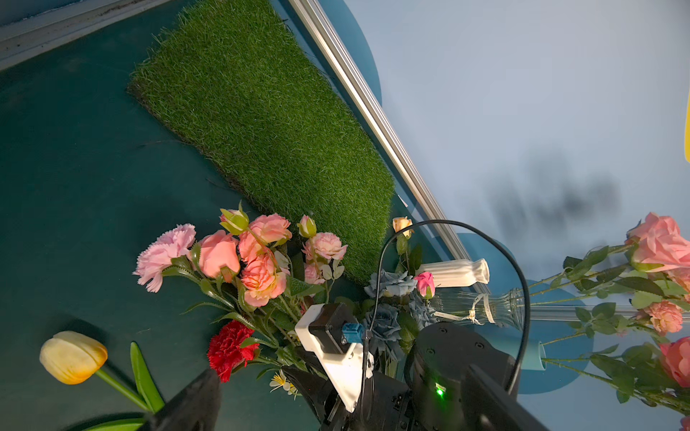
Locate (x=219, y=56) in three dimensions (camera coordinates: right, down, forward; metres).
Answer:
(-0.171, -0.233, 0.341)

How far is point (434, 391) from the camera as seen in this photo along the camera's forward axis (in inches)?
6.45

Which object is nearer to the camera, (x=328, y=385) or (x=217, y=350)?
(x=328, y=385)

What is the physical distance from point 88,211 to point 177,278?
0.336 feet

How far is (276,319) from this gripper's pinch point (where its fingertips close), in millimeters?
227

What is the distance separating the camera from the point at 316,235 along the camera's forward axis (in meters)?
0.373

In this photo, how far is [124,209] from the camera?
0.259m

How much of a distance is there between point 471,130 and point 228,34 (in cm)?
45.8

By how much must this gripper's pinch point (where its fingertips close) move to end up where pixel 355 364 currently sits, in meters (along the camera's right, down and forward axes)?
(0.013, 0.054, 0.110)

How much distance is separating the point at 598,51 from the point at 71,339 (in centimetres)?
70.2

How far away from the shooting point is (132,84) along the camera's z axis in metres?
0.275

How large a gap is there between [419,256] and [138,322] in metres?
0.521

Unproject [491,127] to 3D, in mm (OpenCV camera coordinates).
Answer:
(294, -191, 470)

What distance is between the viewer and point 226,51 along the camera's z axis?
34.8cm

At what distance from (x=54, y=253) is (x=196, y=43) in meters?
0.281

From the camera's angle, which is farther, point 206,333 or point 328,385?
point 206,333

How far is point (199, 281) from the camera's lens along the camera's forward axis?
0.271 m

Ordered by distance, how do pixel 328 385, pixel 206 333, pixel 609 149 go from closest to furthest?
pixel 328 385 → pixel 206 333 → pixel 609 149

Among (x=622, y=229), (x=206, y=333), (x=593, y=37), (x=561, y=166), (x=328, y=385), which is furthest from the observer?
(x=622, y=229)

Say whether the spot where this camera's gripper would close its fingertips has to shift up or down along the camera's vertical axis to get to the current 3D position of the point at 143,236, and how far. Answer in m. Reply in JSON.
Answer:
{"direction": "up", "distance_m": 0.047}

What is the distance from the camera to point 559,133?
1.427ft

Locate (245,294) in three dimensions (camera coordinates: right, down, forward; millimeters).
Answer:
(-106, 65, 269)

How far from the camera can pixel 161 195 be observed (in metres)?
0.283

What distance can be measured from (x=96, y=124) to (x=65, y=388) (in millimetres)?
241

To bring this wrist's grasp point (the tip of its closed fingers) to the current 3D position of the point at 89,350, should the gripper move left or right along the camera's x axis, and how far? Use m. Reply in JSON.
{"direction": "left", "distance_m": 0.225}

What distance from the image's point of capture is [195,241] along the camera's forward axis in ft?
0.959

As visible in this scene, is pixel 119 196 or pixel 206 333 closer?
pixel 119 196
